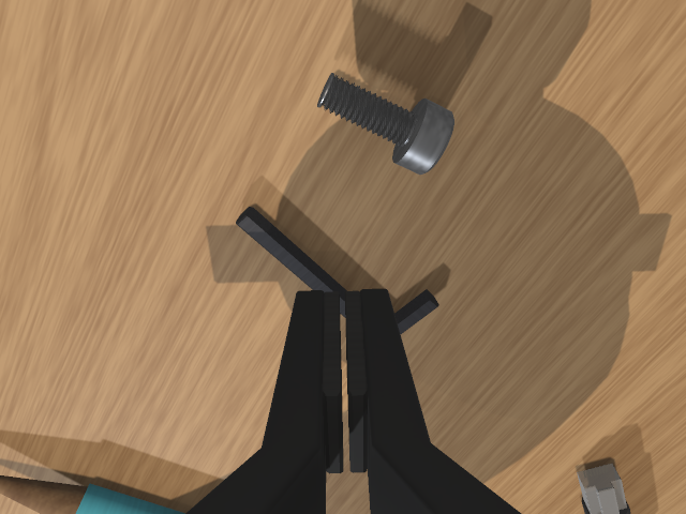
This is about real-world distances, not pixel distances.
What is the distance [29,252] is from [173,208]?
40 mm

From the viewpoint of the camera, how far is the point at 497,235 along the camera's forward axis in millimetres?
140

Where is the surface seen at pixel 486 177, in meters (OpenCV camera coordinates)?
(0.035, -0.019, 0.132)

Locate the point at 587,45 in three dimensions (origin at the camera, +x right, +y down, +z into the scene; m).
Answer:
(0.053, -0.046, 0.118)

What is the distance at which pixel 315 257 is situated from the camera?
0.142 meters

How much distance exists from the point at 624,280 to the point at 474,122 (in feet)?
0.206

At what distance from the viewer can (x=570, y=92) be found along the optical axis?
12.3 centimetres

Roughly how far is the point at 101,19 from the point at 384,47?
60 millimetres

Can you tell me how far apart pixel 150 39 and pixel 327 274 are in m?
0.068

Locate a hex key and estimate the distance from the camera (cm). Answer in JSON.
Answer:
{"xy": [315, 272], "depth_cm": 13.9}

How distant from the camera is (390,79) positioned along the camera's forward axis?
0.121 m

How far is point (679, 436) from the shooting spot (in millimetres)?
176

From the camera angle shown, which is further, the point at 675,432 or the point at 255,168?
the point at 675,432

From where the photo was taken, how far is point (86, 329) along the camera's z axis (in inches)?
5.96

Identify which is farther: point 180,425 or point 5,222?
point 180,425

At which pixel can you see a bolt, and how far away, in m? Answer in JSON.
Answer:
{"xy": [390, 121], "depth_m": 0.115}

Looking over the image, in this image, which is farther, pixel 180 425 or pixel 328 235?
pixel 180 425

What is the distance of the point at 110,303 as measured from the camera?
0.148 metres

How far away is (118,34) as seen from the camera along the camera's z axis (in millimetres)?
115
